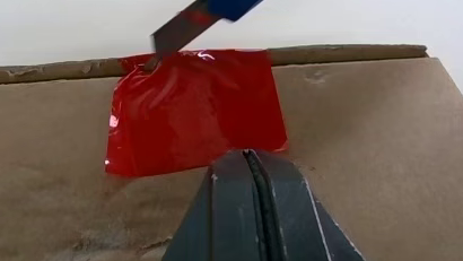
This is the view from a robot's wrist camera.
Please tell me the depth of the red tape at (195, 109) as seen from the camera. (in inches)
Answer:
Approximately 4.5 in.
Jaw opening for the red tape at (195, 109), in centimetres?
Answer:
Somewhere near 4.3 cm.
